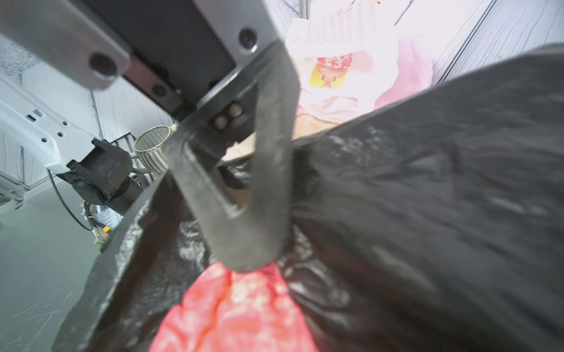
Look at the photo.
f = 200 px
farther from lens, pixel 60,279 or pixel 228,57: pixel 60,279
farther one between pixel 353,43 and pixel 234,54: pixel 353,43
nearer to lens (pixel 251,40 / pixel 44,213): pixel 251,40
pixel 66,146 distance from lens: 27.6 cm
